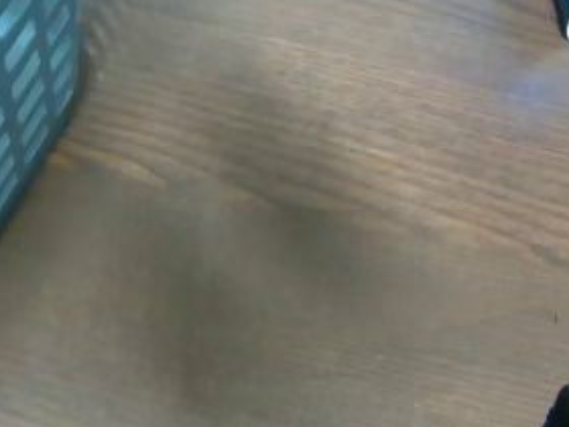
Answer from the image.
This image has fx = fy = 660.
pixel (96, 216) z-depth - 16.1 inches
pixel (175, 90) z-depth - 18.1 inches
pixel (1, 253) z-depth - 15.3 inches
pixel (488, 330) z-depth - 16.4 inches
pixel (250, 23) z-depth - 19.5 inches
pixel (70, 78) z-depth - 14.8 inches
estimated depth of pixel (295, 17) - 19.8 inches
